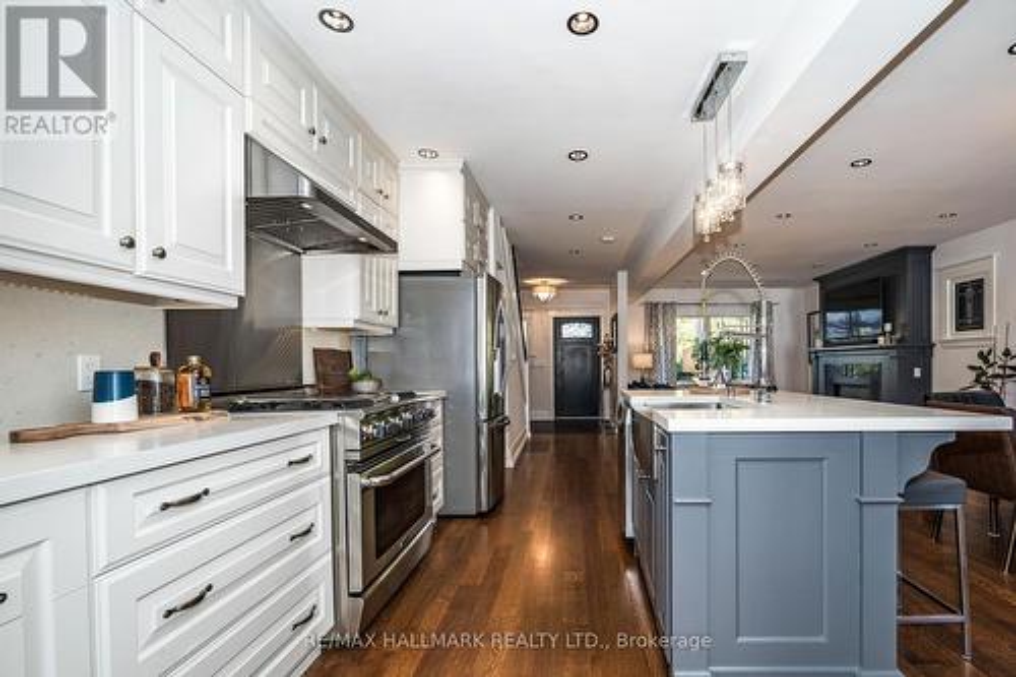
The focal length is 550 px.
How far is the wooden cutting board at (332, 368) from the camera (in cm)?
326.4
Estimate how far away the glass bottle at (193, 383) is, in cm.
198.7
